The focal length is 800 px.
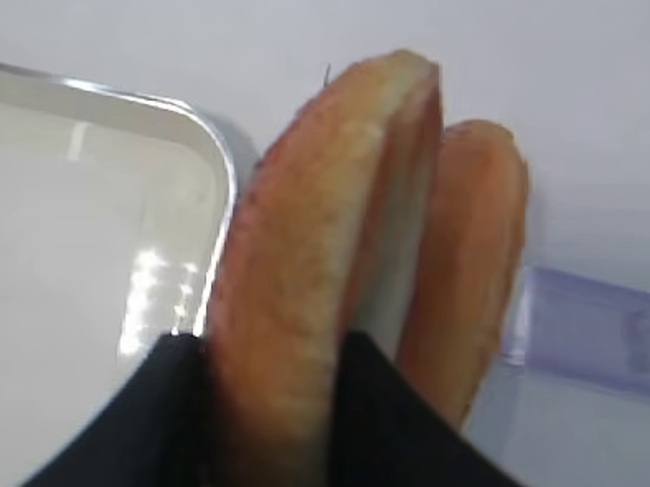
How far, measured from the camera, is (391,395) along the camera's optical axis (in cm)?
9.8

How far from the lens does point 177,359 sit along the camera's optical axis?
10.6 centimetres

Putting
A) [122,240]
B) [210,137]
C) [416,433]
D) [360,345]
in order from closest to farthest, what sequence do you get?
[416,433], [360,345], [210,137], [122,240]

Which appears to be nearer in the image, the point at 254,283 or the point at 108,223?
the point at 254,283

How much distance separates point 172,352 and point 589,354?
0.661ft

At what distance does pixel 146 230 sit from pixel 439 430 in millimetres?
212

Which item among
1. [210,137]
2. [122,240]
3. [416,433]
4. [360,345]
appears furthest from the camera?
[122,240]

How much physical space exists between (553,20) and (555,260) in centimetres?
8.2

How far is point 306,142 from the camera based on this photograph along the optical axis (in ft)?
0.361

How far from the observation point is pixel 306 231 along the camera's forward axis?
4.01 inches

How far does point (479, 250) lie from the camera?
0.615ft

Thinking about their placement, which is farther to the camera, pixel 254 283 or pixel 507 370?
pixel 507 370

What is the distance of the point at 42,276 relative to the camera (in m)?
0.288

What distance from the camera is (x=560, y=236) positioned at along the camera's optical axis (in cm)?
27.9

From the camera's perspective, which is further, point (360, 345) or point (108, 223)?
point (108, 223)

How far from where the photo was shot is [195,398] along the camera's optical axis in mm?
108

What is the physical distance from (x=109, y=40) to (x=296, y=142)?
205 mm

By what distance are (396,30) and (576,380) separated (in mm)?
134

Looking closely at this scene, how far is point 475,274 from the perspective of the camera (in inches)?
7.36

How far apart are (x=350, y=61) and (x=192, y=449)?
0.665 ft

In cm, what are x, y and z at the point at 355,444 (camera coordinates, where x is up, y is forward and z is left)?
(-2.4, 9.8, -0.4)

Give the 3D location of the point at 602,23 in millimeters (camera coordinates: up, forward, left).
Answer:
(75, 282, -94)

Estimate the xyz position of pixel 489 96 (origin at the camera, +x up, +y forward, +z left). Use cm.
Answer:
(5.1, 28.3, -5.7)
